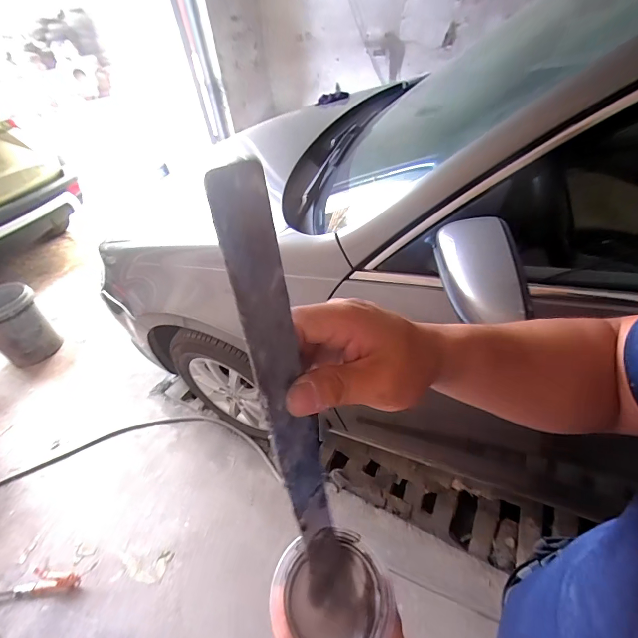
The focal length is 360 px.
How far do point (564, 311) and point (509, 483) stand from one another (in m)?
0.600

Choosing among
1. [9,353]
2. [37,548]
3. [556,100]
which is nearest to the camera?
[556,100]

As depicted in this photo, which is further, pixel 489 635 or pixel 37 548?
pixel 37 548

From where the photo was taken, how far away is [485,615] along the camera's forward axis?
3.421 ft

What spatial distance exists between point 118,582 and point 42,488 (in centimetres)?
56.7

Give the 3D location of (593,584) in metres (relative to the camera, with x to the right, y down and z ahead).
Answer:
(0.191, 0.185, 0.252)

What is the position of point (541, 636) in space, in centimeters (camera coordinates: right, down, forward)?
(15.5, 22.1, 25.2)

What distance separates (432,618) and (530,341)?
113.4cm

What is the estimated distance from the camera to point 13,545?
4.247ft

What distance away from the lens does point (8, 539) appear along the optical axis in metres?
1.314

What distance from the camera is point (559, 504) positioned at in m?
0.978

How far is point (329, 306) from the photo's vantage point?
0.205m

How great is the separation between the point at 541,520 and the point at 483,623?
402 millimetres

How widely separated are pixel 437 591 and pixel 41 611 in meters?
1.234

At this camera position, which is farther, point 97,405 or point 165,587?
point 97,405

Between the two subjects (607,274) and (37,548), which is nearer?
(607,274)

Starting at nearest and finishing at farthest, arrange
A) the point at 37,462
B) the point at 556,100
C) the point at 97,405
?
the point at 556,100
the point at 37,462
the point at 97,405

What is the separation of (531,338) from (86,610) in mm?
1524

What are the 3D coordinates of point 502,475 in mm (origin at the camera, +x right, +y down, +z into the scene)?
(509, 433, 1002)

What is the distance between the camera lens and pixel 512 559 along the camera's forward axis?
1.183 meters

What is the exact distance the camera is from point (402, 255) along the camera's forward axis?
2.391 ft

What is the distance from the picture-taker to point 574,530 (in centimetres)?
118.1

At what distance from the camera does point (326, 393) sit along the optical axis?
0.201 metres
